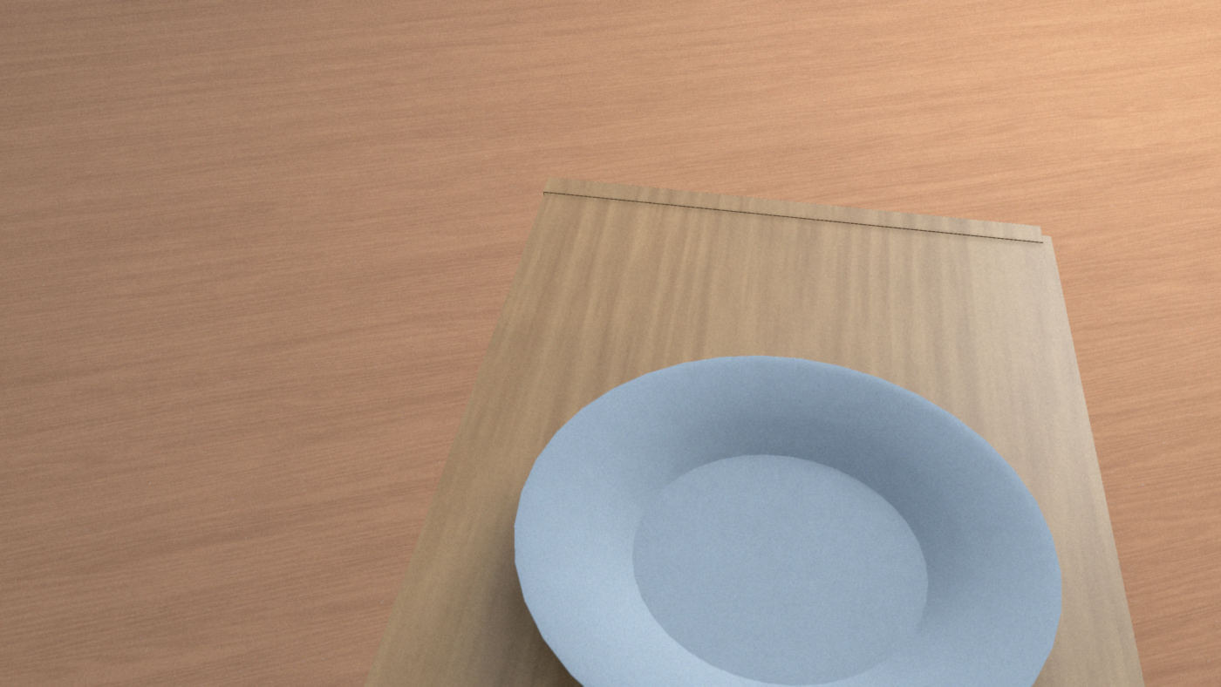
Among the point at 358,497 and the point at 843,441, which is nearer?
the point at 843,441

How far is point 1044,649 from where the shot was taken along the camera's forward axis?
0.972 feet

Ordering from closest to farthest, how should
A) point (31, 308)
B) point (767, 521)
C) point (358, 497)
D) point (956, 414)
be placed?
point (767, 521) → point (956, 414) → point (358, 497) → point (31, 308)

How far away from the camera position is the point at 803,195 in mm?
1388

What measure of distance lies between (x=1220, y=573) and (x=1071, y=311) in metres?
0.337

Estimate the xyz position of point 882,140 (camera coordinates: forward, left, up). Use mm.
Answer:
(1484, -333, 249)

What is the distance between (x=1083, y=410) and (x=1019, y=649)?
0.115 m

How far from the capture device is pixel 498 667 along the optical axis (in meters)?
0.308

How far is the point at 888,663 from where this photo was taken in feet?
1.003

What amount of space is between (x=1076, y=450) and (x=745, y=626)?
12.9 centimetres

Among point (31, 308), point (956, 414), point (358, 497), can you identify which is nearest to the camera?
point (956, 414)

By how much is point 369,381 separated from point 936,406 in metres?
0.836

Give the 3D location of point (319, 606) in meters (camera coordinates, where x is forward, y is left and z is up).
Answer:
(0.935, 0.225, -0.203)

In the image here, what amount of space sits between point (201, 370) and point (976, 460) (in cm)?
93.3

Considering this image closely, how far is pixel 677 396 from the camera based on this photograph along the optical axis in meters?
0.368

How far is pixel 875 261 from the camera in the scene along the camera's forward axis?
0.445 m

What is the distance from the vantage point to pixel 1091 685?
1.008 ft

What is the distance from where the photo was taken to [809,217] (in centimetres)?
46.6

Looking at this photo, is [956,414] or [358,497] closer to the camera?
[956,414]

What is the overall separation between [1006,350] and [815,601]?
13.5 centimetres

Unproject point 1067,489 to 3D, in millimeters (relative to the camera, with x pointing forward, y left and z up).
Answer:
(359, -135, -43)

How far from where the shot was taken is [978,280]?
437 mm

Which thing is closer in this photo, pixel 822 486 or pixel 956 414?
pixel 822 486
